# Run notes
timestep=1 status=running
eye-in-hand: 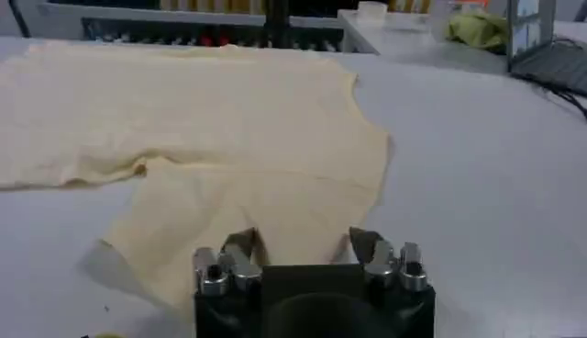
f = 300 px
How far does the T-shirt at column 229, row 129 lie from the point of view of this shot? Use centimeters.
35.1
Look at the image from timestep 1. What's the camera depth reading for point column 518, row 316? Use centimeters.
19.5
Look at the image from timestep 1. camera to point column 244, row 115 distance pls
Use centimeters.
38.2
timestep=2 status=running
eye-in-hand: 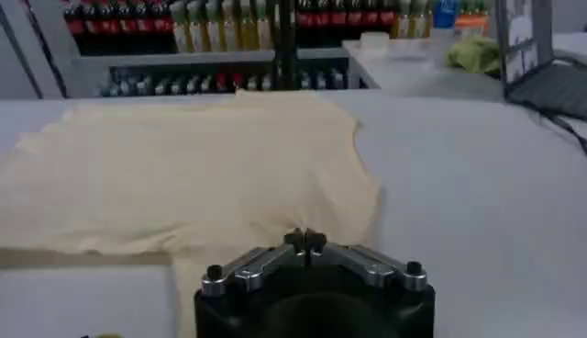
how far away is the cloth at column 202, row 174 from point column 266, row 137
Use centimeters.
13.5
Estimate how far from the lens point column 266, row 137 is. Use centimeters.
51.0
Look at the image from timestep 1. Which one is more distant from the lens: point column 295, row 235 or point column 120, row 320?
point column 295, row 235
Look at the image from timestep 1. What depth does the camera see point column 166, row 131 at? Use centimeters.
33.7
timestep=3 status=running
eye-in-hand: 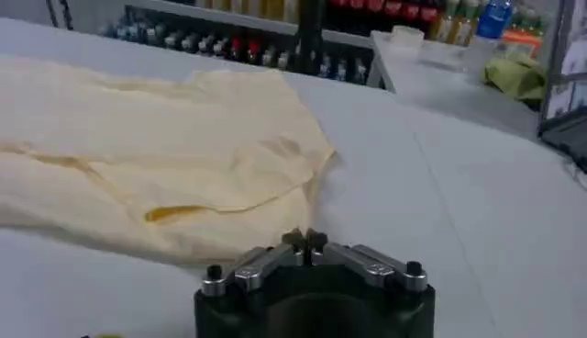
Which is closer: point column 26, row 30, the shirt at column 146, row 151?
shirt at column 146, row 151
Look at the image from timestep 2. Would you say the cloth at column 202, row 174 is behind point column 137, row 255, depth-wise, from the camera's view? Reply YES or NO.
YES
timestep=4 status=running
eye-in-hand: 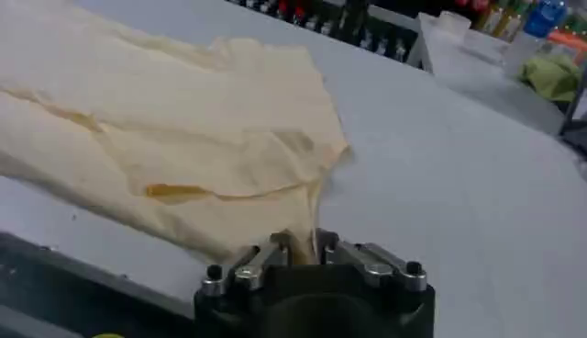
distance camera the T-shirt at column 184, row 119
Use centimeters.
33.5
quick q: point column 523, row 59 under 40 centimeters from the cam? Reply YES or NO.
NO
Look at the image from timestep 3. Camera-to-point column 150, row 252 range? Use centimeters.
23.0
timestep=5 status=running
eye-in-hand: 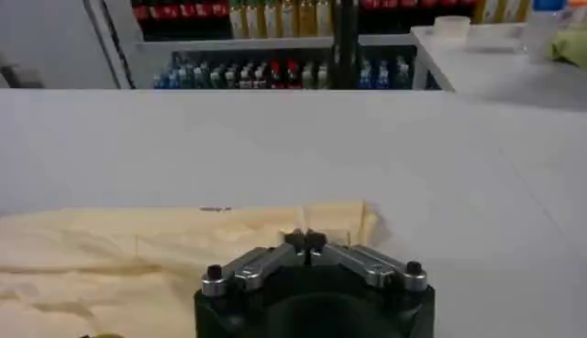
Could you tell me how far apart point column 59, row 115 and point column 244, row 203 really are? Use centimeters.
48.4
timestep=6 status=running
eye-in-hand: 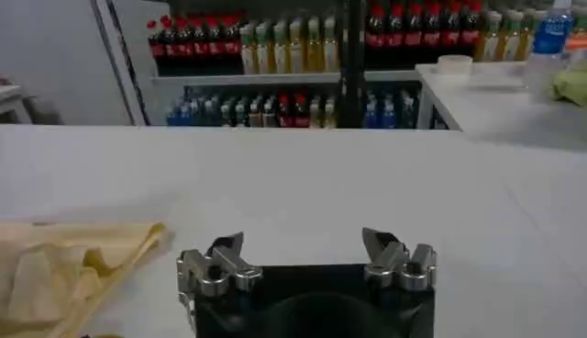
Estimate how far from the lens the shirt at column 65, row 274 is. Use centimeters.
31.4
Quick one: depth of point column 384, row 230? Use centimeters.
36.7
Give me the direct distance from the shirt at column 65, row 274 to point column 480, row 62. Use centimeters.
142.3
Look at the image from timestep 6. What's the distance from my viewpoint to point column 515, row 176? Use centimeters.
44.9
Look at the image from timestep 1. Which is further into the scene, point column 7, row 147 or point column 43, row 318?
point column 7, row 147
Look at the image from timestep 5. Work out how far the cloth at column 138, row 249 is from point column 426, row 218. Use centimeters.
29.0
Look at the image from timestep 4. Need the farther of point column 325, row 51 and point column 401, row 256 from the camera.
point column 325, row 51
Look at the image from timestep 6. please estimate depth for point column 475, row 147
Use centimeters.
53.0
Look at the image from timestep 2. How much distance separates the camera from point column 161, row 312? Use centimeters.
24.9
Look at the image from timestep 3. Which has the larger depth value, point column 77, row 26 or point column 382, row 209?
point column 77, row 26
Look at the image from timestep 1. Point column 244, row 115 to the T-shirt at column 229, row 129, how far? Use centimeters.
4.0
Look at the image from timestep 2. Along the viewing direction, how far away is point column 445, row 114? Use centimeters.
58.6
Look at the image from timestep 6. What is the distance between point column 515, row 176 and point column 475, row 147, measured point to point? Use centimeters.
9.5
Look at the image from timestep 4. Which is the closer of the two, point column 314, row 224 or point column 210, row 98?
point column 314, row 224
